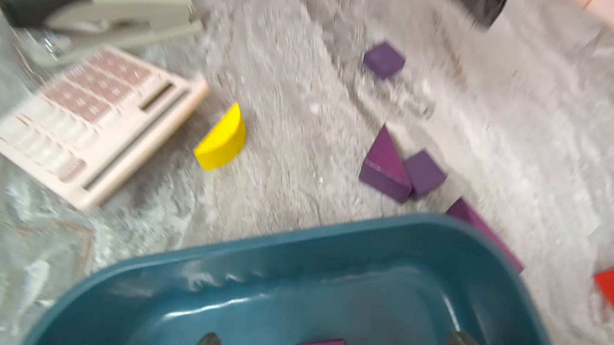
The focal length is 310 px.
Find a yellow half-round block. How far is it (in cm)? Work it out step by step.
Pixel: (222, 143)
Opposite edges: (202, 166), (243, 120)
Size in the image = sqrt((243 - 202)^2 + (166 - 120)^2) = 62 px
True size ≈ 4.6 cm
Depth = focal length * true size / size in the image = 310 * 4.6 / 62 = 23.0 cm
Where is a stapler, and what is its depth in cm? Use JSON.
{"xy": [65, 19], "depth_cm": 27.7}
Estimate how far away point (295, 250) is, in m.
0.172
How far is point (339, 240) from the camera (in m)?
0.173
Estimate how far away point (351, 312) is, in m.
0.205
